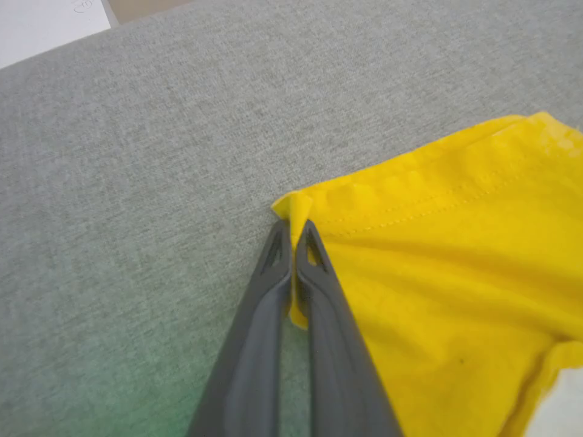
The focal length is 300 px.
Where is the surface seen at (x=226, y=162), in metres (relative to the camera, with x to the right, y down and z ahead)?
(-0.023, -0.020, 0.104)

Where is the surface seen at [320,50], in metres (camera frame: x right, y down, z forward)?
(0.012, -0.071, 0.120)

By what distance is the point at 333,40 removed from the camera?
123 mm

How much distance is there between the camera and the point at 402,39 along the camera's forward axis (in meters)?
0.124

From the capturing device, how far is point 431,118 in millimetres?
113

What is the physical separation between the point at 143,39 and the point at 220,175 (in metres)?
0.077

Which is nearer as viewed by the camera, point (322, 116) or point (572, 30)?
point (322, 116)

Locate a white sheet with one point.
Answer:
(17,36)

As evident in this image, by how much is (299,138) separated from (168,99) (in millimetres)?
55

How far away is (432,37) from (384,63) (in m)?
0.027

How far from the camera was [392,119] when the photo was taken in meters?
0.112

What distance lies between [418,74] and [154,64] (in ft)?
0.358

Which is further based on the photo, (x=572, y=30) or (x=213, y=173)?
(x=572, y=30)

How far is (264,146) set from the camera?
106 millimetres

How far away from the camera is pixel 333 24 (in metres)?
0.127

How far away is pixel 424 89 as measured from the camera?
11.6cm

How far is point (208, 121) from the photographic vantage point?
4.31 inches
